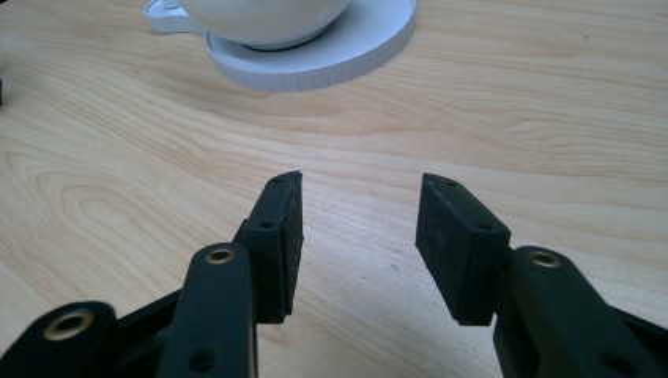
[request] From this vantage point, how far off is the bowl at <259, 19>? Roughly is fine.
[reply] 202 mm
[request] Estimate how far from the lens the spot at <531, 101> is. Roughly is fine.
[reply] 196 mm
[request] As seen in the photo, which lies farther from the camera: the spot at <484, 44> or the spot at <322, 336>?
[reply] the spot at <484, 44>
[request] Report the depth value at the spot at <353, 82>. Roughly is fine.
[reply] 230 mm
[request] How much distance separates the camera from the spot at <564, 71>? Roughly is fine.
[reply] 208 mm
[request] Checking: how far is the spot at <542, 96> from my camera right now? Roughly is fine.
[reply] 197 mm
